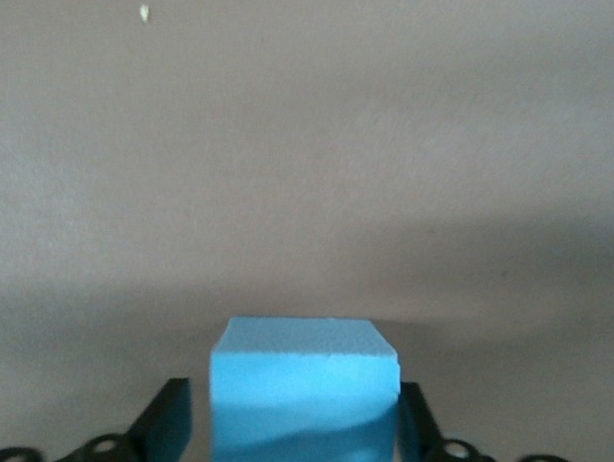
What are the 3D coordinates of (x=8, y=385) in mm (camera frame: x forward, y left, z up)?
(176, 118, -61)

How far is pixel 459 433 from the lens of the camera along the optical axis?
19.1cm

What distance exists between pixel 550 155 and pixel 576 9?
65 mm

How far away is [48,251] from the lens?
17.7 cm

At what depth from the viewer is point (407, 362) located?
7.47 inches

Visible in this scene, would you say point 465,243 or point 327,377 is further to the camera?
point 465,243

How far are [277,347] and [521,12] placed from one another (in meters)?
0.17

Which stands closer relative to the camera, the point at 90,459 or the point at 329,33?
the point at 90,459

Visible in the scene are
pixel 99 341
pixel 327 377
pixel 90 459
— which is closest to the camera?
pixel 90 459

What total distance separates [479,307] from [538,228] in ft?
0.15

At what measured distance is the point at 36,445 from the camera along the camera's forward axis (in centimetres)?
17.7

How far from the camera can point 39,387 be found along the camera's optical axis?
0.18m

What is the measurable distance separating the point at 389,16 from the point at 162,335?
6.37 inches

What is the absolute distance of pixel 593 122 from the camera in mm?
195

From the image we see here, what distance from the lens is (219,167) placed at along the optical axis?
0.18m

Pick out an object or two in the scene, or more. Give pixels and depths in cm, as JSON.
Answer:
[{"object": "blue block", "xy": [302, 416], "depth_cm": 13.5}]

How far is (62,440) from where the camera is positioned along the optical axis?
0.18m

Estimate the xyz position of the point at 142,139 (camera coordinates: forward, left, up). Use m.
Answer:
(0.180, 0.065, 0.036)
